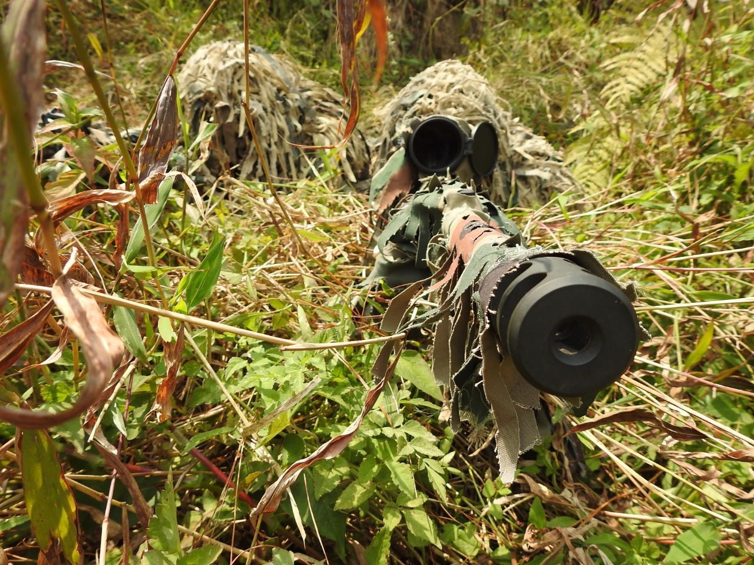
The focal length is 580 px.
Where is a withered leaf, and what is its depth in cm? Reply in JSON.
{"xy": [333, 443], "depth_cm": 38.7}
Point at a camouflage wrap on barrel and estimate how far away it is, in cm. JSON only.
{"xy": [462, 311], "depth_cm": 39.5}
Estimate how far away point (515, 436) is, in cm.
37.4
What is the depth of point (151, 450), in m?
0.531
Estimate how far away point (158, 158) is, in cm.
41.6
